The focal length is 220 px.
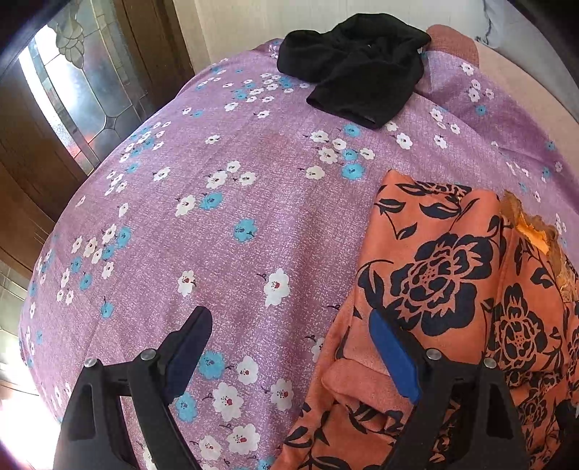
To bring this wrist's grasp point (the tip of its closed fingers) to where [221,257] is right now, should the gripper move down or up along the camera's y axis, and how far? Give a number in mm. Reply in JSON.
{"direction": "up", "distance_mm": 28}

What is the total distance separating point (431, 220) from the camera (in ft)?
0.498

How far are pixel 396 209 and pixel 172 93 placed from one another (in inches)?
36.47

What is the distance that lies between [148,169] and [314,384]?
1.030ft

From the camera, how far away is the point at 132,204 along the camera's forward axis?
21.7 centimetres

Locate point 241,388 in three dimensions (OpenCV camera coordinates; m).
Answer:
(-0.031, 0.093, 0.124)

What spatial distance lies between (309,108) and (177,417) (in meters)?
0.376

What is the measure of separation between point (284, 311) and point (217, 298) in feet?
0.170

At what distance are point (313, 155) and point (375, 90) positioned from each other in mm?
173

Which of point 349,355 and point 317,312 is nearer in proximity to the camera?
point 349,355

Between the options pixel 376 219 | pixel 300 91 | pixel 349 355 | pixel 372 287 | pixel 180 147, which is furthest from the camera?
pixel 300 91

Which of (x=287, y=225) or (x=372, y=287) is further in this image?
(x=287, y=225)

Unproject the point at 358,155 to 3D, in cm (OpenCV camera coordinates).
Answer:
(7.7, -10.3, 22.2)

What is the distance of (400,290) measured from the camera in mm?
130

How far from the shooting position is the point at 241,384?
125 mm

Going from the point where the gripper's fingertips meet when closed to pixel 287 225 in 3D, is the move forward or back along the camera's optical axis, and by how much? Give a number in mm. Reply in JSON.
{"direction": "forward", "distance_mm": 48}

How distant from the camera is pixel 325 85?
0.827 ft

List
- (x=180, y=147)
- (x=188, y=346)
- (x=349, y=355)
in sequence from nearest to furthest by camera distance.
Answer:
(x=188, y=346) < (x=349, y=355) < (x=180, y=147)

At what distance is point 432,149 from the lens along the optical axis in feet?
0.737

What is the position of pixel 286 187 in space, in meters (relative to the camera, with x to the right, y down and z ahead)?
(-0.002, -0.057, 0.201)

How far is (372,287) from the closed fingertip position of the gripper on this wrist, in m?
0.056

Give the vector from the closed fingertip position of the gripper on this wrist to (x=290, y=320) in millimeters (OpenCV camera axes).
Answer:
(1, 13, 13)

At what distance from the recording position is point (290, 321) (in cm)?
14.3

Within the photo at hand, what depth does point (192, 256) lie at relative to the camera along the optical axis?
0.578 ft

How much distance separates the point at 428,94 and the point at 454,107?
0.180 feet

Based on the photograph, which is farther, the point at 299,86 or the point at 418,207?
the point at 299,86

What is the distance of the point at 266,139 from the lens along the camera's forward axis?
0.802 ft
